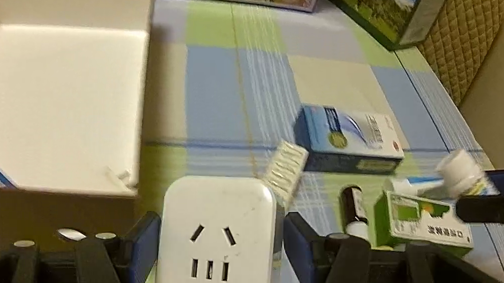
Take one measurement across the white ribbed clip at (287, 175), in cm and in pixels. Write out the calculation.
Physical size ≈ 3.3 cm
Endpoints: (267, 166), (299, 181)
Size in the image = √((299 − 267)² + (181 − 166)²) = 35 px
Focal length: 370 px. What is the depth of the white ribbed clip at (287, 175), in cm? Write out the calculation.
Distance = focal length × physical size / size in the image = 370 × 3.3 / 35 = 34.9 cm
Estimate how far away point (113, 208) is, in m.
0.211
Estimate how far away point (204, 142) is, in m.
0.401
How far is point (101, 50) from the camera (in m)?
0.465
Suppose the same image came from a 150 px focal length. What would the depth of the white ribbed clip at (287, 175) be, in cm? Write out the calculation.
Distance = focal length × physical size / size in the image = 150 × 3.3 / 35 = 14.1 cm
